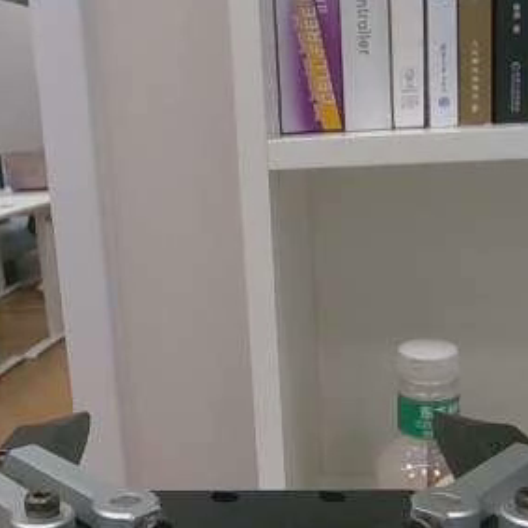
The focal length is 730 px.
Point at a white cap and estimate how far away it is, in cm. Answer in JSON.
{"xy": [428, 361], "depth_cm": 46.8}
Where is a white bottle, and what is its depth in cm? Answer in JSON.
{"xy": [411, 463], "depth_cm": 48.0}
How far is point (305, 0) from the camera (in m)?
0.475
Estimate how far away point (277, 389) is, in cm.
47.2
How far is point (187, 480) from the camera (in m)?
0.786
